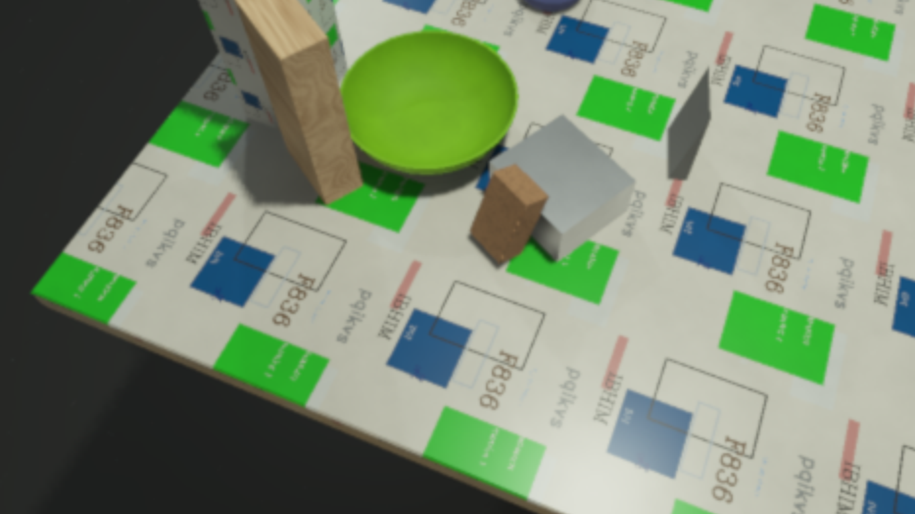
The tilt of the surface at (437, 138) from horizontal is 0 degrees.
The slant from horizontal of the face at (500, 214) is 68 degrees.
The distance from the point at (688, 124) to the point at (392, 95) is 28.9 centimetres.
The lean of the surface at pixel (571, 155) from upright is 90 degrees.
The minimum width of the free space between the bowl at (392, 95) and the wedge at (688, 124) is 15.3 centimetres.
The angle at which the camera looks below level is 60 degrees.
